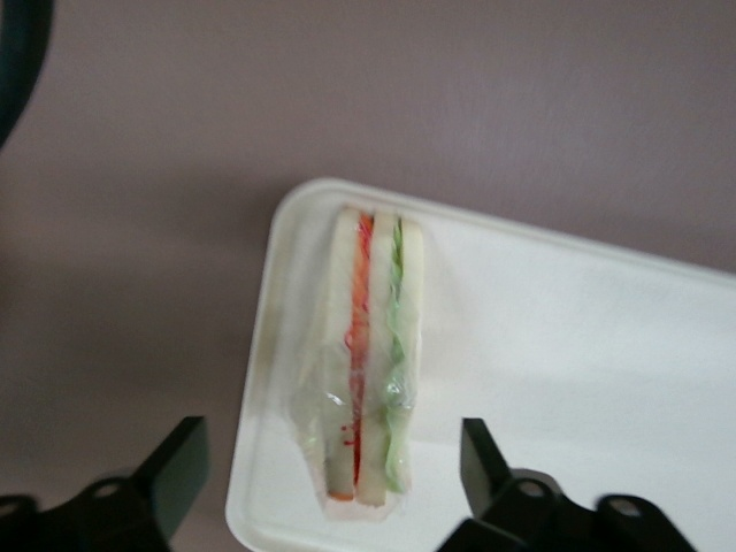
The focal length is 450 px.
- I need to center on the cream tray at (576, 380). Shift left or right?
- Right, that's it.
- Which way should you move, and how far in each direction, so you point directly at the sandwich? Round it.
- Correction is 0.01m right and 0.01m up.
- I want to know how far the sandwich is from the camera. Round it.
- 0.21m, roughly.
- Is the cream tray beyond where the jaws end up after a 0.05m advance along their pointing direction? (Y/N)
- Y
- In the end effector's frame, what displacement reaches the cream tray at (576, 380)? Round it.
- It's 0.14m right, 0.03m down and 0.11m forward.
